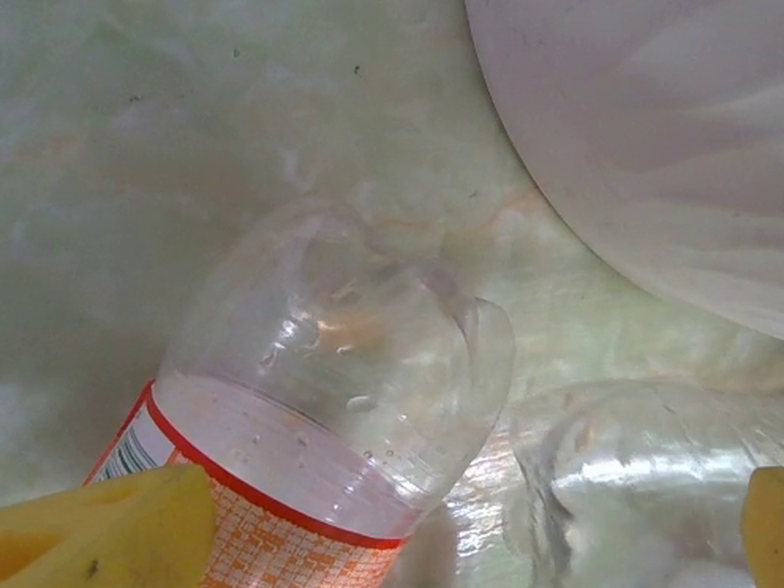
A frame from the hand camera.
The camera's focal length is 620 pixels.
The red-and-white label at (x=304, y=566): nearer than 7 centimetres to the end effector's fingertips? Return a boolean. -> True
